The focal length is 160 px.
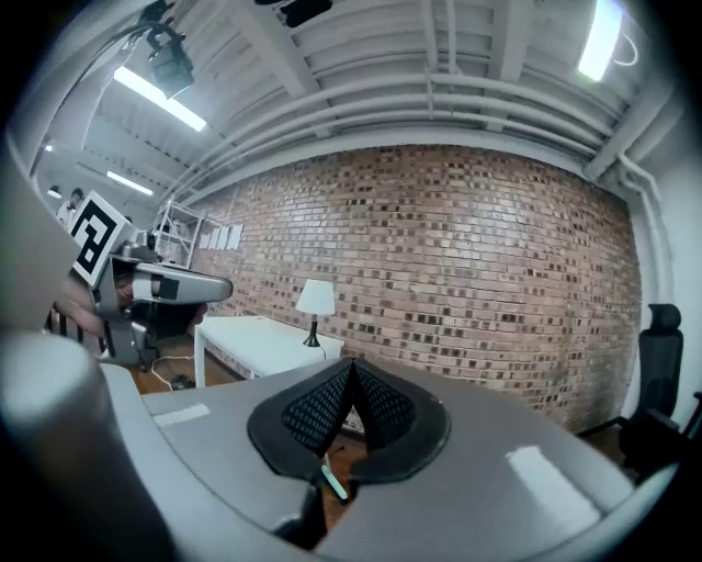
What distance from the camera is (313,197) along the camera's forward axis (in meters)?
1.359

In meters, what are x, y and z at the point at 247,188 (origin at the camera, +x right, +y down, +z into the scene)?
(-1.373, -1.154, 1.767)

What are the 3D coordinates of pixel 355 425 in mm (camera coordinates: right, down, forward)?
(17, 1047, 936)

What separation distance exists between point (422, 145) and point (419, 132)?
0.606 feet

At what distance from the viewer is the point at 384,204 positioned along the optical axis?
44.77 inches

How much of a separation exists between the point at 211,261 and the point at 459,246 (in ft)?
8.765

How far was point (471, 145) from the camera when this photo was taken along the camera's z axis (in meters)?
0.977

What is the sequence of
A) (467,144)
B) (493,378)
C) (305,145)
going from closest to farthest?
1. (493,378)
2. (467,144)
3. (305,145)

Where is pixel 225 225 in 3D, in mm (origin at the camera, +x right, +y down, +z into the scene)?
(-1666, -674, 1780)

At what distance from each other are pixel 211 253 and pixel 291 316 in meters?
1.661

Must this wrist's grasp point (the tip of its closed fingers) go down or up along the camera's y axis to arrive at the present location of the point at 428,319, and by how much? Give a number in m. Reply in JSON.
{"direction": "down", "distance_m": 0.204}

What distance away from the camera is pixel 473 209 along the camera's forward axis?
931mm

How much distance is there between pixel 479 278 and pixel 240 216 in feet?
7.831

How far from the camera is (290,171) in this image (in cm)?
153.9

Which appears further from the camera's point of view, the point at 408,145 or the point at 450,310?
the point at 408,145

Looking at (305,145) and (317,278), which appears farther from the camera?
(305,145)

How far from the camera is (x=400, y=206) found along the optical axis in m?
1.095

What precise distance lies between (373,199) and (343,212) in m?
0.248

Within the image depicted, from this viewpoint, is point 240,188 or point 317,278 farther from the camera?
point 240,188

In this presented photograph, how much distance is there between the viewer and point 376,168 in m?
1.210

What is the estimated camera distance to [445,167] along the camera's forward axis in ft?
3.381

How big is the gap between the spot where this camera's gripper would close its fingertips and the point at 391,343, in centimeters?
97.1

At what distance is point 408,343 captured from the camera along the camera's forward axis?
943mm

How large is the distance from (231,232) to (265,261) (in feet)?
2.693

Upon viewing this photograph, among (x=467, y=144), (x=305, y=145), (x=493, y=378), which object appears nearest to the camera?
(x=493, y=378)

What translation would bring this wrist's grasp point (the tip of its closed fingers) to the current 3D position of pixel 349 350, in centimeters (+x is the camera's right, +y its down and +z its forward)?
(-2.1, 43.8, 94.2)

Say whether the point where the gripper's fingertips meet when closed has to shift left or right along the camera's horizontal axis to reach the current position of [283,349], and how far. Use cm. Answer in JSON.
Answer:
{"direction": "left", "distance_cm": 33.2}
